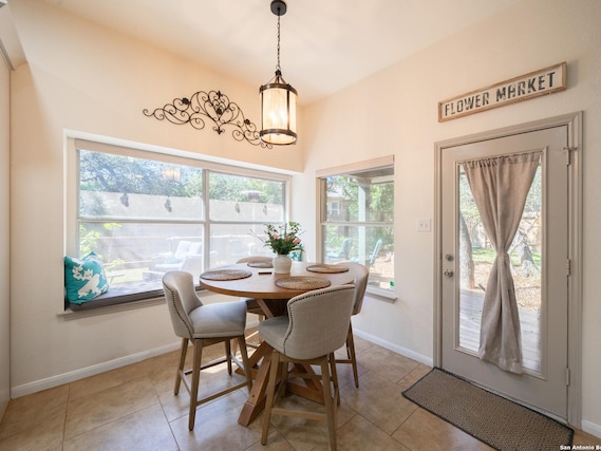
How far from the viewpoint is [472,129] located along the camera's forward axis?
206cm

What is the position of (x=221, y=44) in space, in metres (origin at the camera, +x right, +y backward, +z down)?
(-0.73, -2.45, -1.69)

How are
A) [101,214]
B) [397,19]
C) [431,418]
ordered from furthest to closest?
[101,214], [397,19], [431,418]

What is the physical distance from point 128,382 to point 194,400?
36.3 inches

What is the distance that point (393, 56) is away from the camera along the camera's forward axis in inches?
98.8

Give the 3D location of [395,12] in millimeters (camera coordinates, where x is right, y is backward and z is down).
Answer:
(752, -1984, -1674)

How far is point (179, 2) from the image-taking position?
1995 millimetres

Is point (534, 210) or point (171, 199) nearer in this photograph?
point (534, 210)

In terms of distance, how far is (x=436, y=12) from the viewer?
1.96m

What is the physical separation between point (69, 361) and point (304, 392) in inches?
76.5

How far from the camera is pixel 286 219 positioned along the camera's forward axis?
3.98 meters

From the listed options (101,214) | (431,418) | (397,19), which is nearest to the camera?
(431,418)

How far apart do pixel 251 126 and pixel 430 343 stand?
3057 millimetres

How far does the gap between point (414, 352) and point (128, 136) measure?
11.0 feet

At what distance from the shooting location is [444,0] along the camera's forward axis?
1850mm

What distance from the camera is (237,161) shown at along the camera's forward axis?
3108 mm

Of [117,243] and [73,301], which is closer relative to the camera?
[73,301]

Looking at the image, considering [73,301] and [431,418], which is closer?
[431,418]

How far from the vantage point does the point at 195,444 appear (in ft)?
5.11

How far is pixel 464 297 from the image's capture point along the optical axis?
7.02 ft

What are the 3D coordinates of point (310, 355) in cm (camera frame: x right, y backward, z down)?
(6, -142, 72)

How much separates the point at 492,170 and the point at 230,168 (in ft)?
9.09

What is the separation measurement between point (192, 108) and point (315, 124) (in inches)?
60.9
